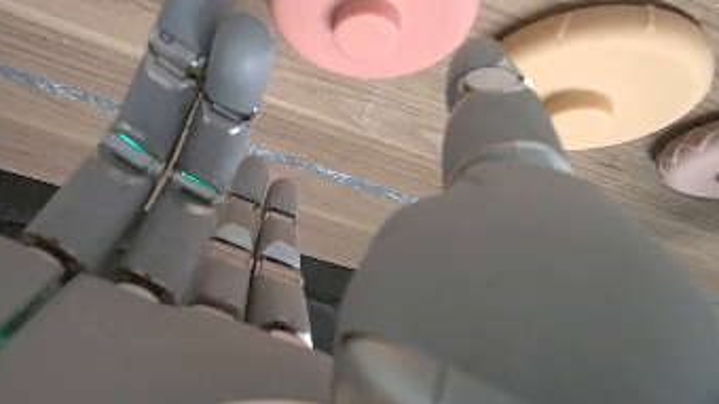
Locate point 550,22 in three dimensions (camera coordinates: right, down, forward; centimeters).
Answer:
(7.2, -6.6, 20.7)

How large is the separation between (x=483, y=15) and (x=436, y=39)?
2.7 cm

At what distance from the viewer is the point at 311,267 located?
639mm

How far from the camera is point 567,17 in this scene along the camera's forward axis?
205 millimetres

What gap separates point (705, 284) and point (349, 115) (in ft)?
1.367

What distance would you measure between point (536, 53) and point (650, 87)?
0.166ft

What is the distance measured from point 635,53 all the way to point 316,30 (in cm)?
12.2

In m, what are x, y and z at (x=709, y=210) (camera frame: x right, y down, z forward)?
(0.225, 0.005, 0.376)

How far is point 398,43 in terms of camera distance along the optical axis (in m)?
0.204

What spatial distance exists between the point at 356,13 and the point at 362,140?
0.147 meters

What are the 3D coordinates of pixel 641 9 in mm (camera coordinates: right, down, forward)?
(100, -66, 201)

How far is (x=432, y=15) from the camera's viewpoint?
0.190 metres

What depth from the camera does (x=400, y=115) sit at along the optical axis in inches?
11.51

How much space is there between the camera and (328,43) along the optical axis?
20.6cm

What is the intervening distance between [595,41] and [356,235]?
34.8 centimetres

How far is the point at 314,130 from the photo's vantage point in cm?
31.8

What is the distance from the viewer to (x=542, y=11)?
213 millimetres

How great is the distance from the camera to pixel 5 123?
0.351 m
